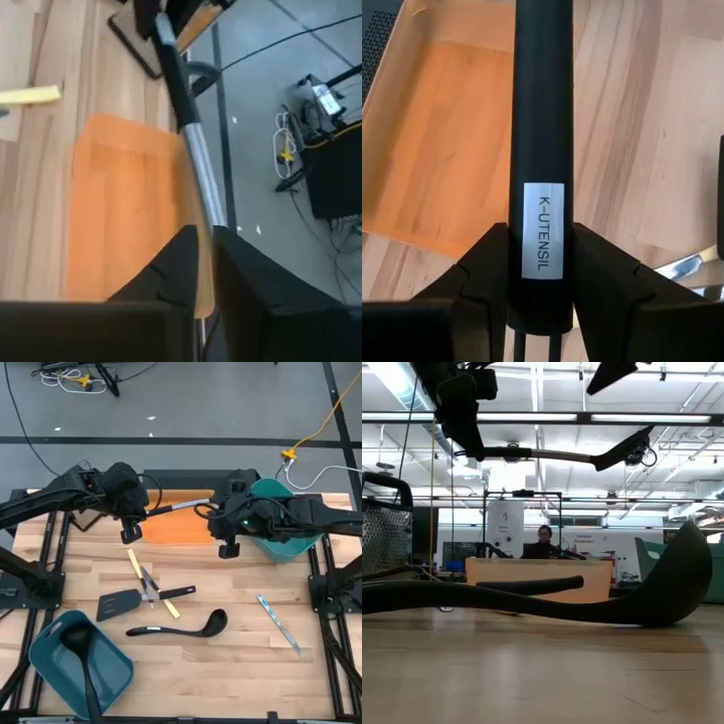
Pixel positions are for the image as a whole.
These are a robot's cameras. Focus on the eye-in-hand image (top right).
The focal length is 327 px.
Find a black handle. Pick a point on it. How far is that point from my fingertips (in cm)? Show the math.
Where the fingertips would meet: pixel (539, 241), depth: about 11.0 cm
Black handle: pixel (539, 217), depth: about 9.4 cm
Ahead = object depth - fingertip depth = 9.4 - 11.0 = -1.6 cm
Right of the fingertips: about -0.1 cm
Down from the fingertips: about -0.9 cm
Total distance = sqrt(ahead^2 + right^2 + down^2) = sqrt((-1.6)^2 + (-0.1)^2 + (-0.9)^2) = 1.8 cm
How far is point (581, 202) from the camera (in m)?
0.343
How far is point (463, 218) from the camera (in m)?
0.353
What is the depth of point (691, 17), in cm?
37.5
